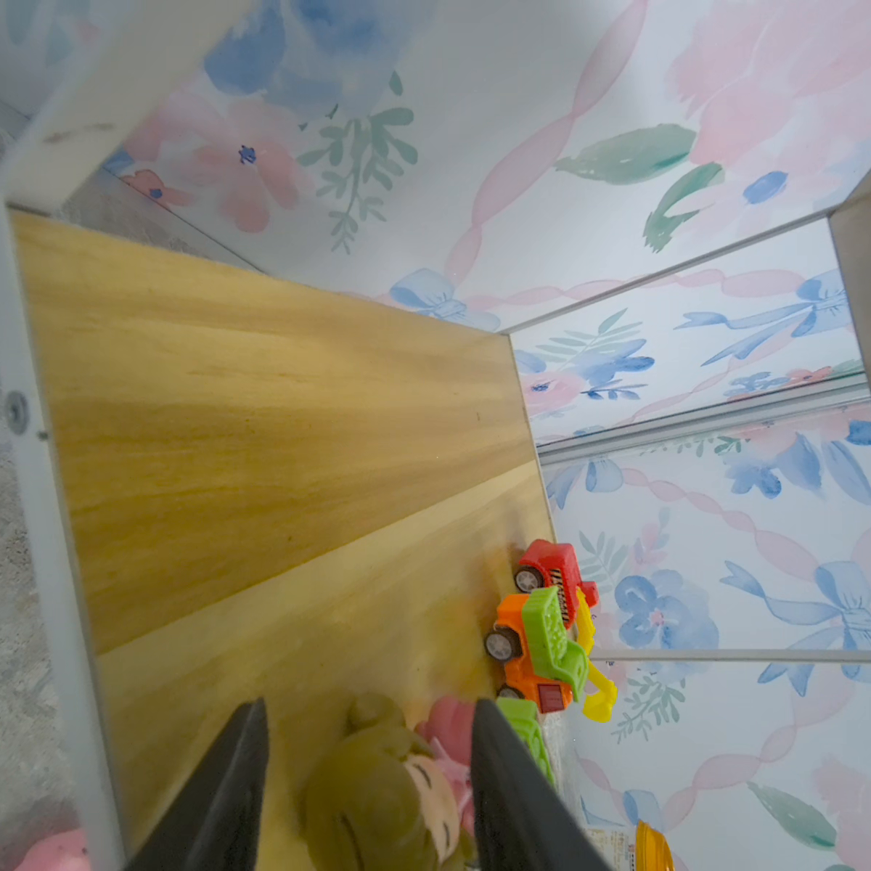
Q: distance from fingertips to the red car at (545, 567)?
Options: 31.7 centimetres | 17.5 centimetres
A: 17.5 centimetres
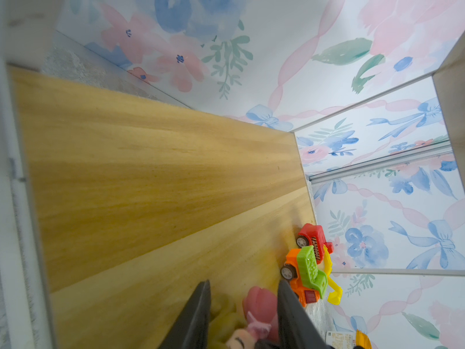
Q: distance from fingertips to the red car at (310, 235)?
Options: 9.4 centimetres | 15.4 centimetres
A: 15.4 centimetres
